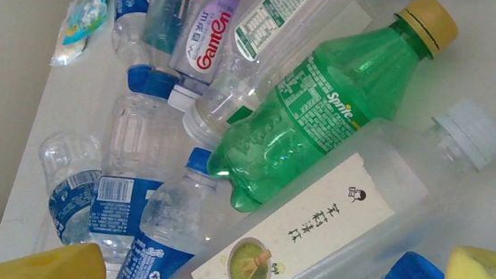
Input: Assuming x increases rightward, does the yellow cap located at x=426, y=16 have a smaller x-coordinate than the image's centre pixel?
Output: no
Input: With y growing downward, would a filter keeping objects whose y is smaller than the y of the yellow cap located at x=426, y=16 keep the green plastic bottle located at x=352, y=82?
Output: no
Input: Would at least one of these be false in the camera view: 'the yellow cap located at x=426, y=16 is left of the gripper', 'the gripper is right of the yellow cap located at x=426, y=16'?
Output: yes
Input: Picture a shutter sliding up over the image from the bottom. Which gets covered first: the yellow cap located at x=426, y=16 or the green plastic bottle located at x=352, y=82?
Output: the green plastic bottle
